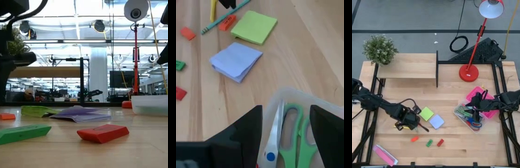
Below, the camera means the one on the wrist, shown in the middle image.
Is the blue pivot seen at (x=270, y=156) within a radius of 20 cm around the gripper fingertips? Yes.
